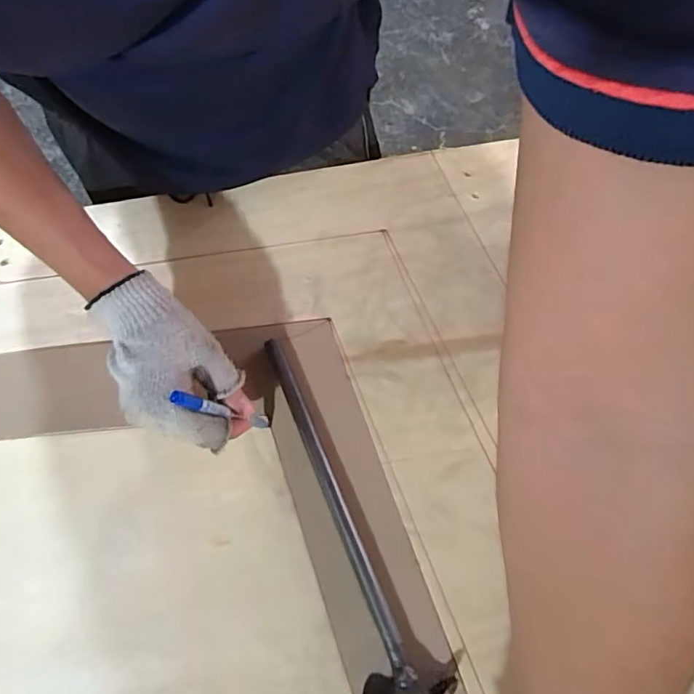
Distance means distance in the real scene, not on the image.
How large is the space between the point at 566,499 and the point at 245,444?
0.317 m

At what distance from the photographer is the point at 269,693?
42.1 centimetres

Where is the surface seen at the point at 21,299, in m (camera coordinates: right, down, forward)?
(-0.309, -0.045, 0.488)

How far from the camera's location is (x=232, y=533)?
0.456 m

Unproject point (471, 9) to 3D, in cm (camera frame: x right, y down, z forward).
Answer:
(37.8, -102.0, 156.6)

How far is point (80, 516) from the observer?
455 millimetres

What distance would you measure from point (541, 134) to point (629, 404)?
3.50 inches

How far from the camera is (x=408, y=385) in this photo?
490mm

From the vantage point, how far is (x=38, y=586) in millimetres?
434

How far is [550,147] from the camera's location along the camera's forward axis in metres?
0.160

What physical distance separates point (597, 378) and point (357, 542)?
0.308 metres

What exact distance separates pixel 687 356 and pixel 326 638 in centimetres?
36.2

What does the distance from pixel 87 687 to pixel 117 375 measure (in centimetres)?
24.0

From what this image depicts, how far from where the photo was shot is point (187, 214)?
20.68 inches

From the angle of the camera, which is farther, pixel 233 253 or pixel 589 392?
pixel 233 253

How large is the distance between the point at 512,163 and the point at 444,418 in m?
0.275

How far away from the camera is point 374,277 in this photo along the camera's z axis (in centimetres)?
51.9

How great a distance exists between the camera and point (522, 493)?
0.221m

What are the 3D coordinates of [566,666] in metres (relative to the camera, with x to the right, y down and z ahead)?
(0.084, 0.123, 0.227)

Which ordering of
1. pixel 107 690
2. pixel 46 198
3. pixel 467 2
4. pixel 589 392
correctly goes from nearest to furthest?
pixel 589 392 → pixel 46 198 → pixel 107 690 → pixel 467 2

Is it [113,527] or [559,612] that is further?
[113,527]

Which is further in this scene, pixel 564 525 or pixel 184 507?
pixel 184 507

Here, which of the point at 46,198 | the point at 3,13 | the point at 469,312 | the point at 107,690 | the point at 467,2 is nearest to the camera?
the point at 3,13
